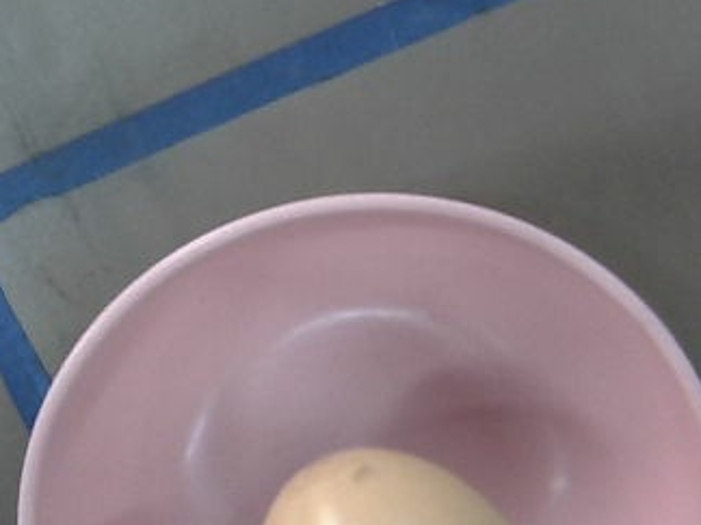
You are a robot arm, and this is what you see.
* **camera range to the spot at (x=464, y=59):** 9.0 in
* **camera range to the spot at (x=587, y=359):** 7.9 in
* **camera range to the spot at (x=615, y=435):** 8.1 in
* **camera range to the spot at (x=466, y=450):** 9.1 in
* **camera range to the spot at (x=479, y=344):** 8.7 in
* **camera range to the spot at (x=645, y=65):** 9.0 in
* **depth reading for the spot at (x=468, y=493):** 5.9 in
